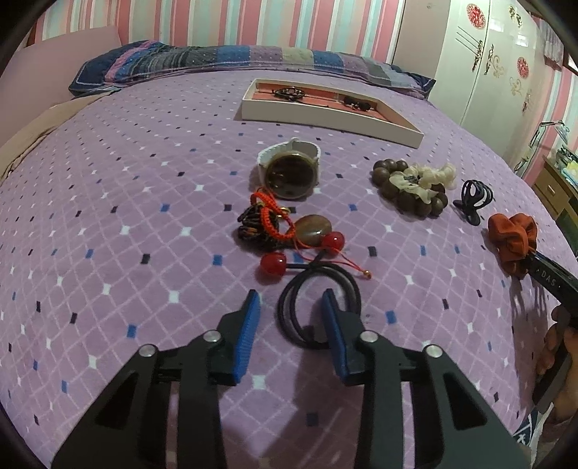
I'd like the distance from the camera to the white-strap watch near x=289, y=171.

about 6.8 inches

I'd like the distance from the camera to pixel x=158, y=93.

about 19.4 inches

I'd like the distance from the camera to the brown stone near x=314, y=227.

about 5.9 inches

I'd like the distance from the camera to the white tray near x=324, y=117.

about 12.4 inches

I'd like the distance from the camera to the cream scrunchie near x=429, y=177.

about 6.8 inches

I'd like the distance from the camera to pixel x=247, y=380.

about 3.6 inches

